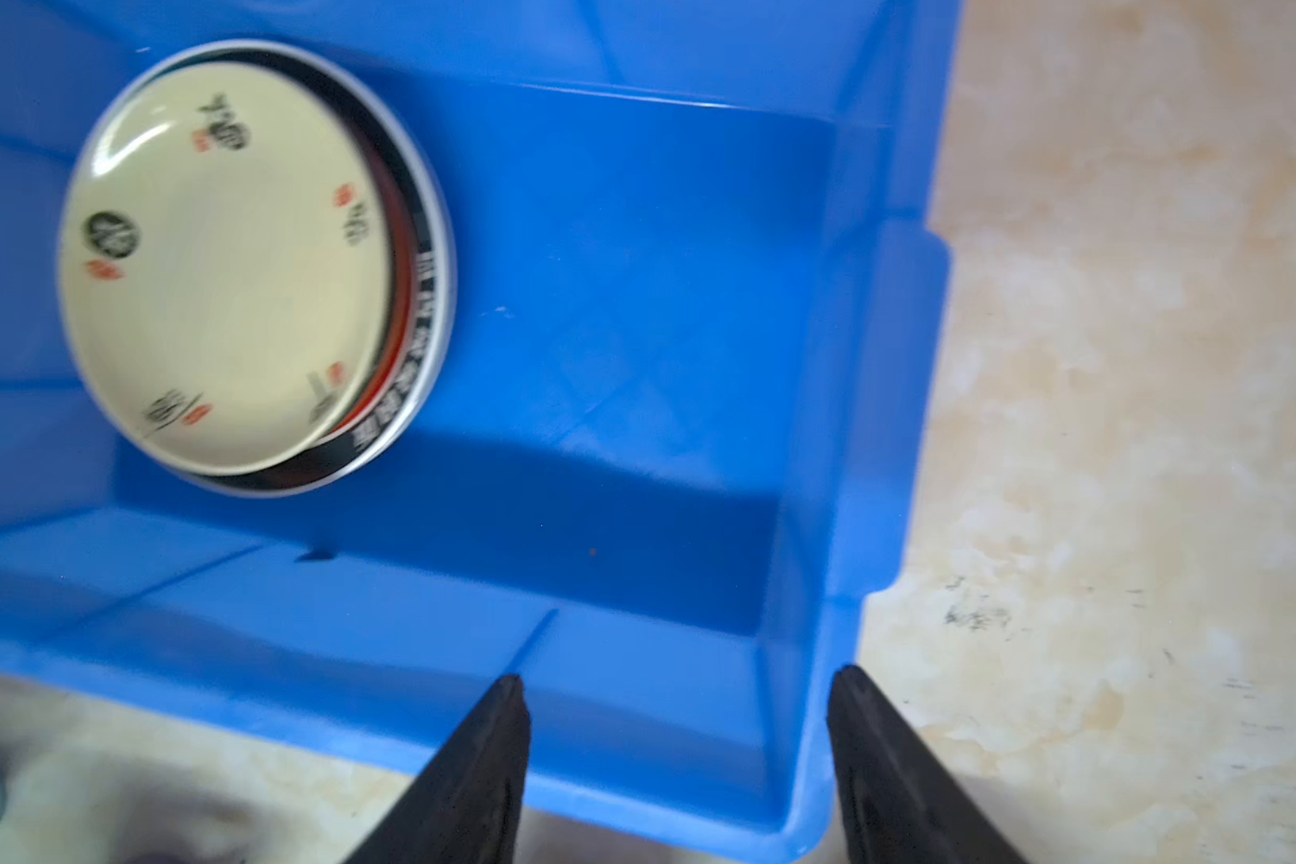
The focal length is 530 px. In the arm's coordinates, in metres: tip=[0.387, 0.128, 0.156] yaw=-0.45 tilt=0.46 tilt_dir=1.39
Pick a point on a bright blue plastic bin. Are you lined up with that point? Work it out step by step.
Bright blue plastic bin: pixel (628, 521)
Spot straight below the gripper: (716, 506)
Gap right in the picture ≈ -0.041 m
Gap up in the picture ≈ -0.007 m
Picture right, in the arm's axes = (cos(yaw), sin(yaw)) = (cos(-0.45), sin(-0.45)) = (0.900, -0.435)
Picture up, in the arm's axes = (-sin(yaw), cos(yaw)) = (0.435, 0.900)
Move = gap right * picture right + gap up * picture up = -0.041 * (0.900, -0.435) + (-0.007) * (0.435, 0.900) = (-0.040, 0.012) m
New position = tip + move = (0.387, 0.128) + (-0.040, 0.012) = (0.347, 0.140) m
Length of the move = sqrt((-0.040)^2 + 0.012^2) = 0.042 m
Lined up (within 0.02 m)? 0.042 >= 0.02, so no
